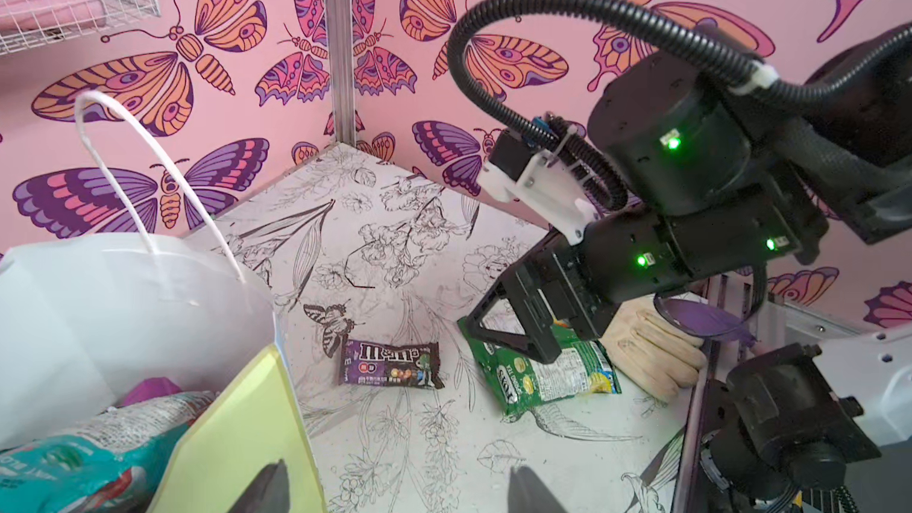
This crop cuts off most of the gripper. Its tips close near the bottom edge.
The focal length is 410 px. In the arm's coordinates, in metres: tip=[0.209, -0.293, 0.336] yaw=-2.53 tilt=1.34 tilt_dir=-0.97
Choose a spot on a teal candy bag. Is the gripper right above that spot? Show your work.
Teal candy bag: pixel (42, 490)
Where the gripper would land: below the image
Offset right in the image ≈ -0.140 m
Offset up in the image ≈ 0.027 m
Image right, in the arm's axes = (cos(yaw), sin(yaw)) = (cos(-2.53), sin(-2.53)) = (-0.819, -0.574)
Image up, in the arm's axes = (-sin(yaw), cos(yaw)) = (0.574, -0.819)
Move = offset right · image right + offset up · image up = -0.140 · (-0.819, -0.574) + 0.027 · (0.574, -0.819) = (0.130, 0.058) m
Target = tip + move = (0.209, -0.293) + (0.130, 0.058) = (0.339, -0.235) m
Distance to move = √(0.130² + 0.058²) = 0.142 m
Lined up (within 0.02 m)? 0.142 ≥ 0.02, so no
